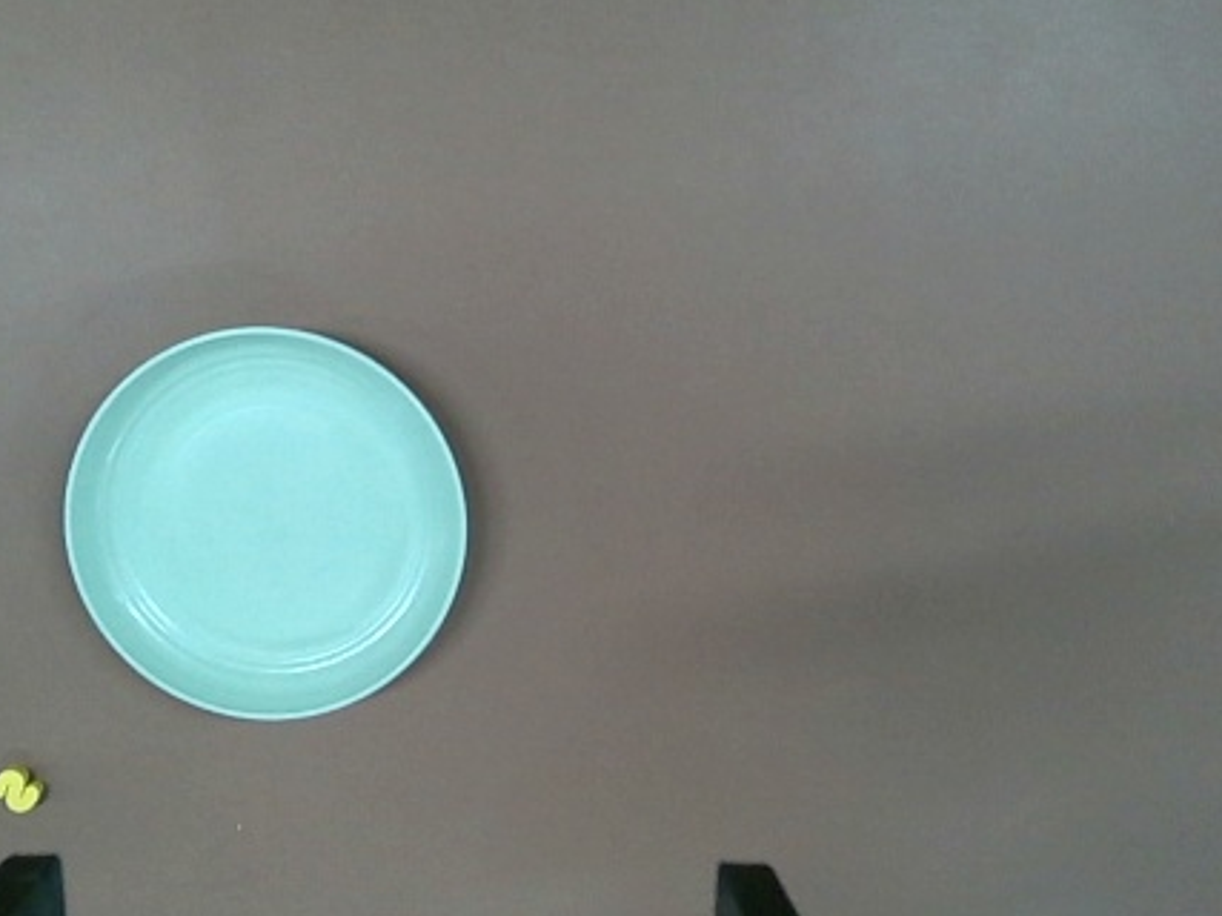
Prompt: Could you tell me the width of the round pale mint-green plate at pixel (267, 502), in m? Just the number.
Response: 0.197

Prompt: Can you tell how far the round pale mint-green plate at pixel (267, 502) is from the camera, in m? Just the number.
Response: 0.566

